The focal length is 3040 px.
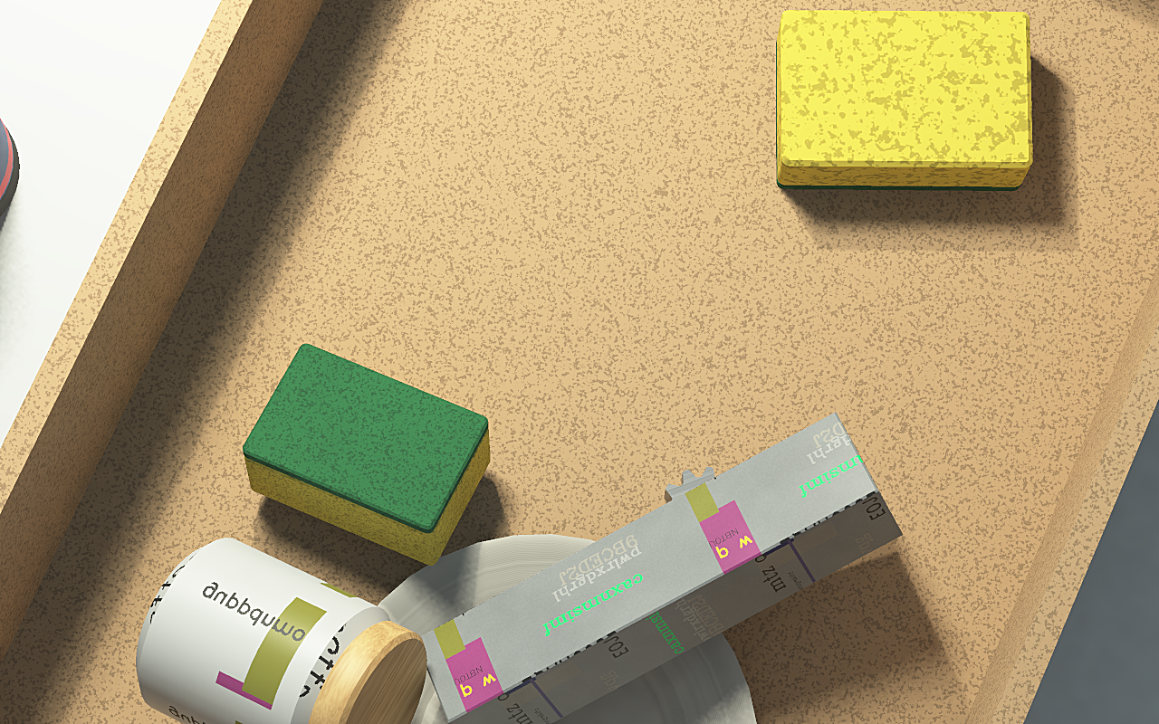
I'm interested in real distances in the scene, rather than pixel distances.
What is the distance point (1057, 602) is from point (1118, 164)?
0.791 ft

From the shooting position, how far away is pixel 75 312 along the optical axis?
118.1cm

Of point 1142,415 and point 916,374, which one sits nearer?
point 1142,415

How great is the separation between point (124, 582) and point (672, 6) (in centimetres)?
34.3

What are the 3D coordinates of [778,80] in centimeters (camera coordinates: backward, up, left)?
(-130.2, 12.1, -8.5)

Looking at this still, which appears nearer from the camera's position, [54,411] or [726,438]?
[54,411]

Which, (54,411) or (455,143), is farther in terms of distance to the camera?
(455,143)

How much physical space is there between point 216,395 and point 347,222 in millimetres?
94

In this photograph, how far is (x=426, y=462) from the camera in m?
1.235

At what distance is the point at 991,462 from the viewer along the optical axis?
128.6 cm

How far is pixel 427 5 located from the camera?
1.328m

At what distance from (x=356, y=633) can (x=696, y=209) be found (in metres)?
0.252

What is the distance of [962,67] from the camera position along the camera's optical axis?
1279 mm

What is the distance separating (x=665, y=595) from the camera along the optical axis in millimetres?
1203

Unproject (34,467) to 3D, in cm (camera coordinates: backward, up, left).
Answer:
(-118.6, -4.1, 21.3)

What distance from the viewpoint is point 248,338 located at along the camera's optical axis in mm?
1298

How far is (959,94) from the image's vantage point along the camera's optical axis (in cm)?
127.6
